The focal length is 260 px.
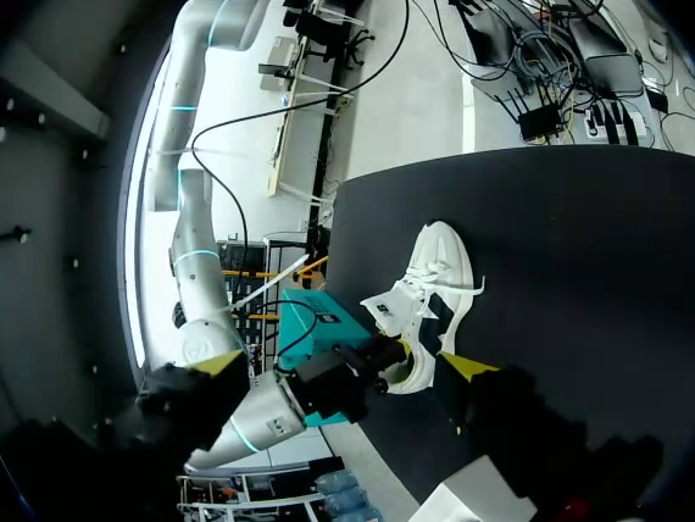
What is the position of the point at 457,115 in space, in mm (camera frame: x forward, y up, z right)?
(1266, 878, 672)

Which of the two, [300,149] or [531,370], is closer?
[531,370]

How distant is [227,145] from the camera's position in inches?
107.38

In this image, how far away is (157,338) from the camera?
2.752 meters

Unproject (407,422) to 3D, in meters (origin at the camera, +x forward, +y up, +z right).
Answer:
(0.457, -0.342, 0.132)

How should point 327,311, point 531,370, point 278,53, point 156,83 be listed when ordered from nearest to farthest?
point 531,370 < point 327,311 < point 156,83 < point 278,53

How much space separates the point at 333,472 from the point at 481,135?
322.0 centimetres

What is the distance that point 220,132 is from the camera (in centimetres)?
264.4

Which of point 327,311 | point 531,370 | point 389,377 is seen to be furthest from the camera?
point 327,311

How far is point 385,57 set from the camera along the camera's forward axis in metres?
1.975

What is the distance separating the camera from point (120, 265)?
216.4 centimetres

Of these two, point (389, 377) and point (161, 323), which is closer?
point (389, 377)

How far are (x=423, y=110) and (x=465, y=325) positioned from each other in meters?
1.707

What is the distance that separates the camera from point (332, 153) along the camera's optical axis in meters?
3.165

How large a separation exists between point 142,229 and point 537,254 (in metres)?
3.565

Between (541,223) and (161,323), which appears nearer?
(541,223)

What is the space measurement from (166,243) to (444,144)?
3.135 meters

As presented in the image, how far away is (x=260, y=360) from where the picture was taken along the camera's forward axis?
3.035m

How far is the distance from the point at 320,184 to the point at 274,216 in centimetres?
76.3

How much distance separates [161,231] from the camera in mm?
2562

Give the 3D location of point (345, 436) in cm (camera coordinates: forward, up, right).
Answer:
(232.7, -190.1, -0.2)

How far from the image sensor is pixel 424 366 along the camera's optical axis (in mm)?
359

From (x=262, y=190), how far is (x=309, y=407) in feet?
10.307
